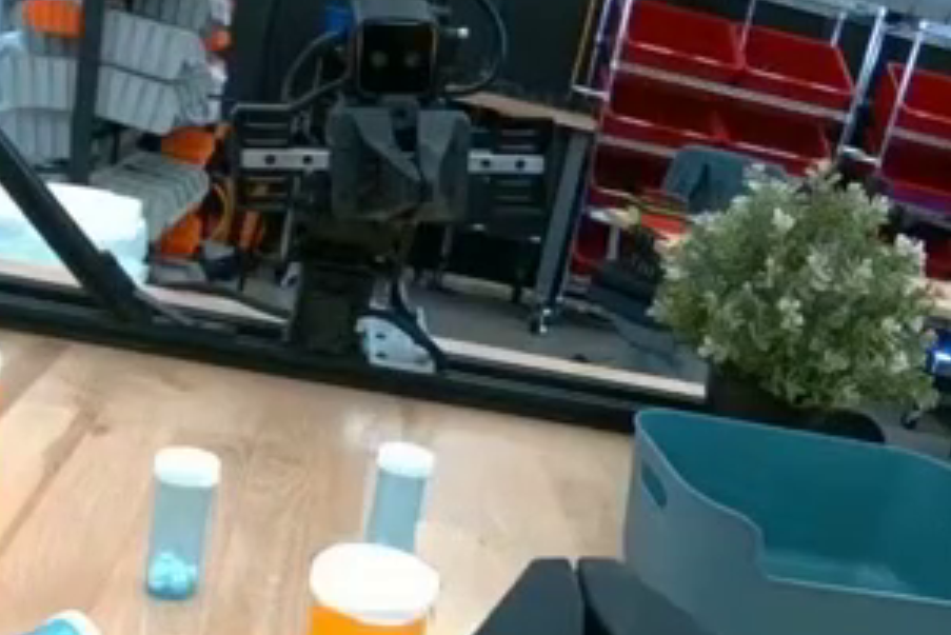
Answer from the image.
<question>Is the left half of the image free of the part of the dark teal bin at (838, 554)?</question>
<answer>yes</answer>
<question>If the robot kept only the right half of the image, would the part of the dark teal bin at (838, 554) still be visible?</question>
<answer>yes</answer>
